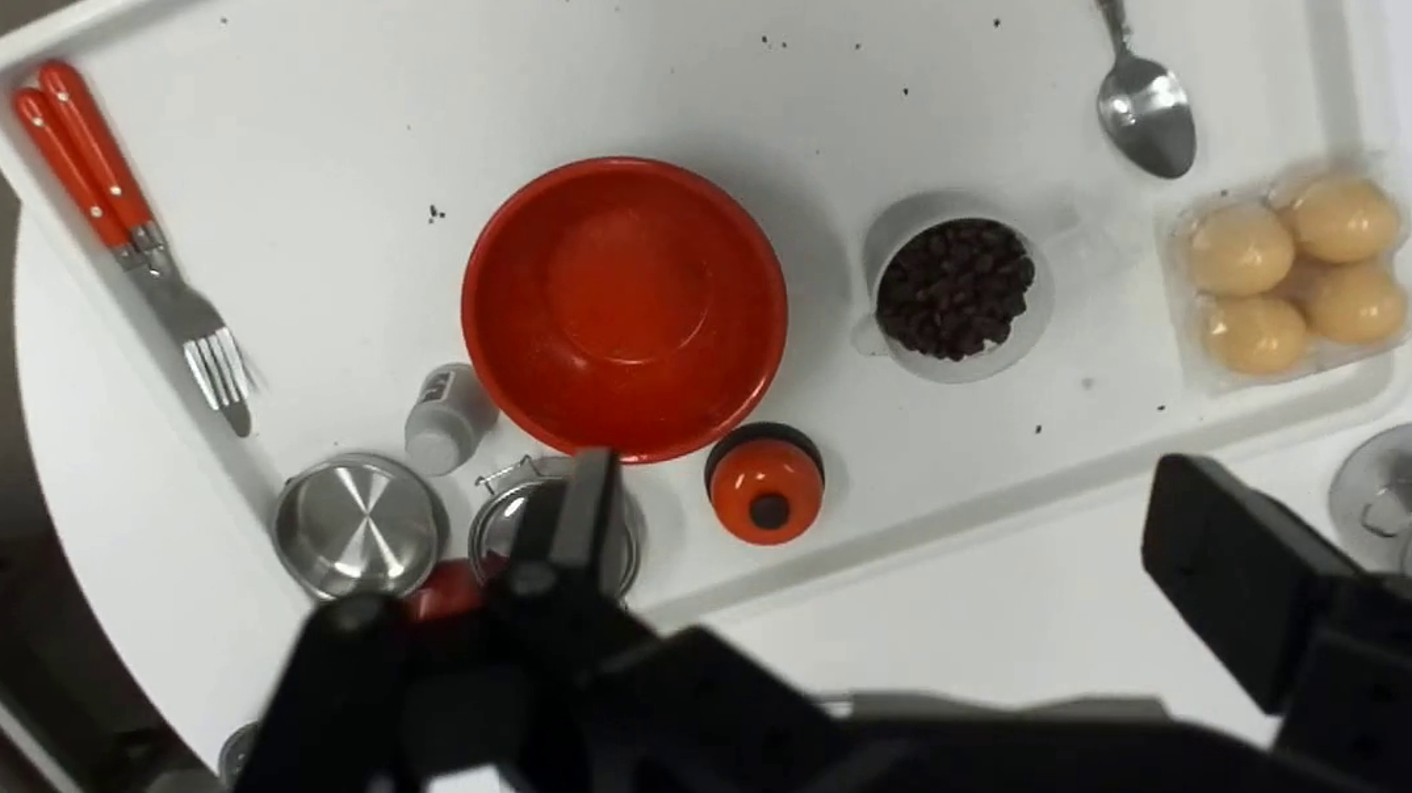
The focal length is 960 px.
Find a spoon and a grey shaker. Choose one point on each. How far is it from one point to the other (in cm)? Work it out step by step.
Spoon: pixel (1146, 117), depth ≈ 47.8 cm
Grey shaker: pixel (444, 424), depth ≈ 52.2 cm
Gap in the image plane ≈ 39.2 cm
Depth gap = 52.2 - 47.8 = 4.4 cm
Total distance = √(gap in the image plane² + depth gap²) = √(39.2² + 4.4²) = 39.4 cm
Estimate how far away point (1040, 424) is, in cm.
56.5
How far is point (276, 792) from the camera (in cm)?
8.5
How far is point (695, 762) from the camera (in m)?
0.085
